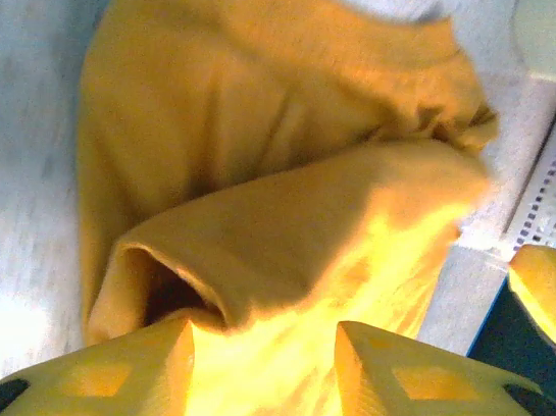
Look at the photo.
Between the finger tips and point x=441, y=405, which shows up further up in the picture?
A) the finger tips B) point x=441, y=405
A
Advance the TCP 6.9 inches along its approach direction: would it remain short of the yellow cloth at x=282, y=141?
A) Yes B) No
B
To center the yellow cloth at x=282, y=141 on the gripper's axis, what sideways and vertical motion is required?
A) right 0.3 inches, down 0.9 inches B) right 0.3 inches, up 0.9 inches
B
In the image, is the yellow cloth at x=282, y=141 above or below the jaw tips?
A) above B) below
A
